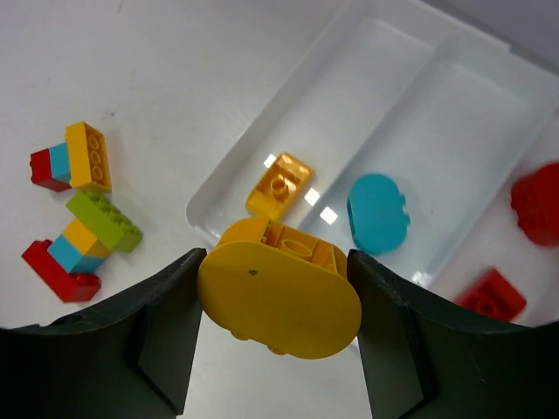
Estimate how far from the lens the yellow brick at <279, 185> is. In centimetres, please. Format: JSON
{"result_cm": 29.2}
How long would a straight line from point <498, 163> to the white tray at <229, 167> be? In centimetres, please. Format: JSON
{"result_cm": 22.7}
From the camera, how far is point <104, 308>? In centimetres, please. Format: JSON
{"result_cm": 8.3}
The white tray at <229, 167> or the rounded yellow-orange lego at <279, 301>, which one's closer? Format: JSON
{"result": "rounded yellow-orange lego"}
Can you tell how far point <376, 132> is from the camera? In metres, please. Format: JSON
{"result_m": 0.301}
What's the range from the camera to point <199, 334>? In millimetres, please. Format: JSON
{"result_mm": 295}
